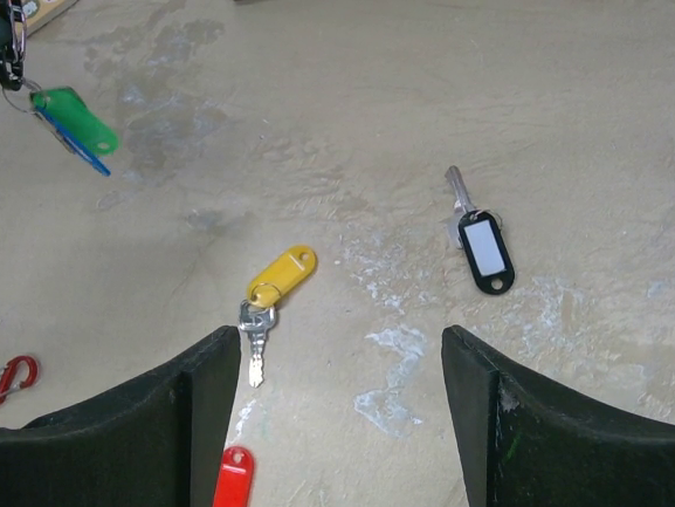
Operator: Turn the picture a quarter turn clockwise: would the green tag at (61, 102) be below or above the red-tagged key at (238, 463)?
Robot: above
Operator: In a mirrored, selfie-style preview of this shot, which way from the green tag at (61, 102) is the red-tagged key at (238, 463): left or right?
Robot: left
